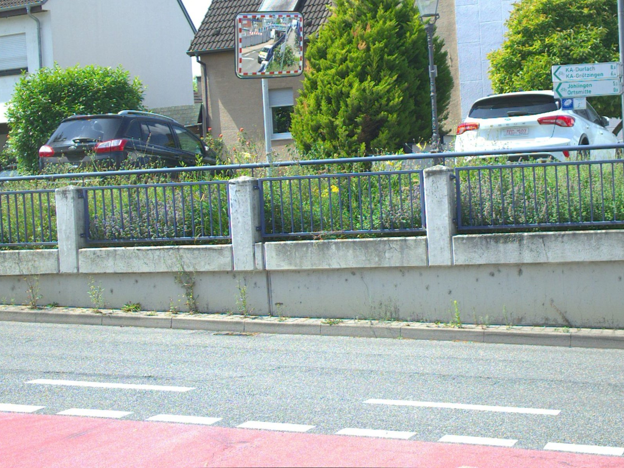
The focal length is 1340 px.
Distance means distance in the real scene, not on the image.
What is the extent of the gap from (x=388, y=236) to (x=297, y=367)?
414cm

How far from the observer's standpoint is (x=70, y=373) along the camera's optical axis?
11.9 m

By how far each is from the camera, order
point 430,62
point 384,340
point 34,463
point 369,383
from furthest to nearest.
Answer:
point 430,62, point 384,340, point 369,383, point 34,463

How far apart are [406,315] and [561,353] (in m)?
2.50

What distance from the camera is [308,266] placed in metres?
16.7

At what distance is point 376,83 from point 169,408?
74.3 ft

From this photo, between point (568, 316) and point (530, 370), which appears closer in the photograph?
point (530, 370)

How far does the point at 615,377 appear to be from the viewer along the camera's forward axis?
1240cm

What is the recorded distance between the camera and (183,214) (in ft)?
57.5

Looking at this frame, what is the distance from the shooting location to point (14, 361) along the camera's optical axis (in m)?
12.7

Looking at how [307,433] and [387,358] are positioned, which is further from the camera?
[387,358]

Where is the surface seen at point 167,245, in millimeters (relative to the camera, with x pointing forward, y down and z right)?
(17355, 151, -1880)

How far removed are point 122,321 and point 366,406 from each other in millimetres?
7521

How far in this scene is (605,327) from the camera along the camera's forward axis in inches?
613

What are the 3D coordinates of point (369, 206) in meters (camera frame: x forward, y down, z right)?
(17.14, -0.36, 0.74)

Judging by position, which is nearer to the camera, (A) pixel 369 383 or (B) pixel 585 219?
(A) pixel 369 383

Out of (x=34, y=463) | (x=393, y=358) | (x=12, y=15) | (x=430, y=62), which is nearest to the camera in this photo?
(x=34, y=463)

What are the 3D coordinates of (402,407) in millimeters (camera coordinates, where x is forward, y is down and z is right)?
(10280, 1322, 698)

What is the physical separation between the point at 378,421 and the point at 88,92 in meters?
24.3

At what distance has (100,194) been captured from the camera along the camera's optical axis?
18.3 m

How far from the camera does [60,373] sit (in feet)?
39.1

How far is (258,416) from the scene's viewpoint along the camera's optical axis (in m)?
9.65

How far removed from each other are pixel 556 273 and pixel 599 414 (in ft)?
18.6
